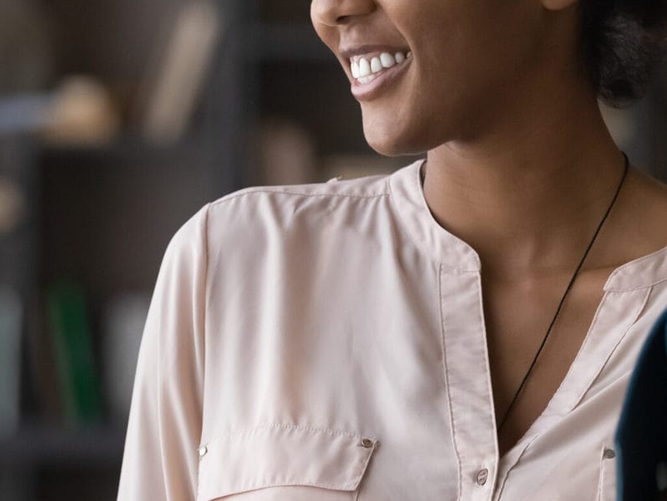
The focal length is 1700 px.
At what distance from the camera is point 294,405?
1.32m

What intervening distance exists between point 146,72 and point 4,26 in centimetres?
190

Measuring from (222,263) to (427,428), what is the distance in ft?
0.72

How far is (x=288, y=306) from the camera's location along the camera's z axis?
1350 millimetres

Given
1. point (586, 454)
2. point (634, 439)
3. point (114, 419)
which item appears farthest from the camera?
point (114, 419)

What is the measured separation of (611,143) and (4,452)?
3.10 m

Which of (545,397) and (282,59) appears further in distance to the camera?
(282,59)

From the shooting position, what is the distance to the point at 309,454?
4.22 ft

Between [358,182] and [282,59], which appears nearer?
[358,182]

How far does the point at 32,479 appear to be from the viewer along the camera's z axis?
437 centimetres

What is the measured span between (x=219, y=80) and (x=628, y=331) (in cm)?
309

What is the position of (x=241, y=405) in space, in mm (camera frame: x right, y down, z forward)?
(-71, 120, 1338)

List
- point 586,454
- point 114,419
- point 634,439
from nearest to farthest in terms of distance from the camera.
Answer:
point 634,439 → point 586,454 → point 114,419

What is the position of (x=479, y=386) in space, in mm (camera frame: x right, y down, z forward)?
(112, 104, 1305)

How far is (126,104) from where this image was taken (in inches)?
172

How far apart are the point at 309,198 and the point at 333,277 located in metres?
0.08

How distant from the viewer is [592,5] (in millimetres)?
1385

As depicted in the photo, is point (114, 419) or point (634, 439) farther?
point (114, 419)

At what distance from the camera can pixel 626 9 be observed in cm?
138

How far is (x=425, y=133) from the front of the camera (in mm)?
1271

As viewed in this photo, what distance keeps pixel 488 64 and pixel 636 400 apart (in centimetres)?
41

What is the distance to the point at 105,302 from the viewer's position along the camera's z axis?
4.49 metres

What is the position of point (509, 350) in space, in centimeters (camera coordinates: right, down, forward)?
(14, 8, 134)
